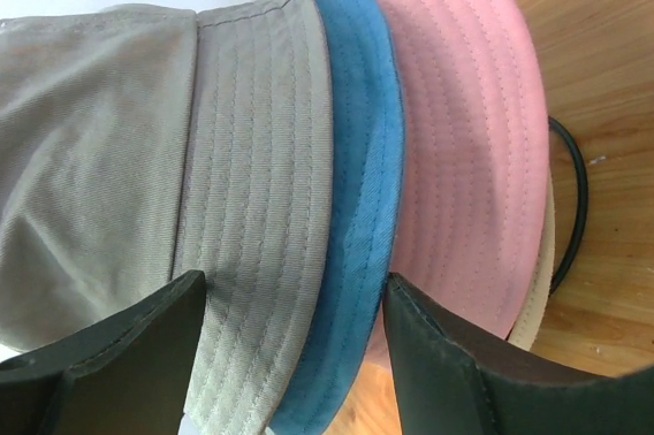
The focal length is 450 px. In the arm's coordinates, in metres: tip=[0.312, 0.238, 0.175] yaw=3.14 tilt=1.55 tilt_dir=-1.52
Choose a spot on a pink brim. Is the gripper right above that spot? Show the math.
Pink brim: at (472, 207)
Going straight down, the gripper lands at: (292, 283)
Offset right in the image ≈ 0.034 m
Offset up in the image ≈ 0.022 m
Image right, in the arm's axes = (cos(yaw), sin(yaw)) = (cos(3.14), sin(3.14)) = (-1.000, 0.002)
Image up, in the arm's axes = (-sin(yaw), cos(yaw)) = (-0.002, -1.000)
Move = offset right × image right + offset up × image up = 0.034 × (-1.000, 0.002) + 0.022 × (-0.002, -1.000) = (-0.034, -0.022) m
New position = tip + move = (0.312, 0.238) + (-0.034, -0.022) = (0.278, 0.216) m
Distance to move = √((-0.034)² + (-0.022)²) = 0.040 m
Lined up (within 0.02 m)? 0.040 ≥ 0.02, so no
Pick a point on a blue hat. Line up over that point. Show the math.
Blue hat: at (367, 104)
Going straight down, the gripper lands at: (292, 283)
Offset right in the image ≈ 0.046 m
Offset up in the image ≈ 0.043 m
Image right, in the arm's axes = (cos(yaw), sin(yaw)) = (cos(3.14), sin(3.14)) = (-1.000, 0.002)
Image up, in the arm's axes = (-sin(yaw), cos(yaw)) = (-0.002, -1.000)
Move = offset right × image right + offset up × image up = 0.046 × (-1.000, 0.002) + 0.043 × (-0.002, -1.000) = (-0.046, -0.043) m
New position = tip + move = (0.312, 0.238) + (-0.046, -0.043) = (0.266, 0.195) m
Distance to move = √((-0.046)² + (-0.043)²) = 0.063 m
Lined up before the move (within 0.02 m)? 0.063 ≥ 0.02, so no
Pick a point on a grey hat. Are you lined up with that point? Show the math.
Grey hat: at (135, 146)
Going straight down, the gripper lands at: (292, 283)
Offset right in the image ≈ 0.009 m, after correcting for the viewing angle (in raw pixels, the point is left of the landing spot)
Offset up in the image ≈ 0.035 m
Image right, in the arm's axes = (cos(yaw), sin(yaw)) = (cos(3.14), sin(3.14)) = (-1.000, 0.002)
Image up, in the arm's axes = (-sin(yaw), cos(yaw)) = (-0.002, -1.000)
Move = offset right × image right + offset up × image up = 0.009 × (-1.000, 0.002) + 0.035 × (-0.002, -1.000) = (-0.009, -0.035) m
New position = tip + move = (0.312, 0.238) + (-0.009, -0.035) = (0.303, 0.203) m
Distance to move = √((-0.009)² + (-0.035)²) = 0.036 m
Lined up (within 0.02 m)? 0.036 ≥ 0.02, so no
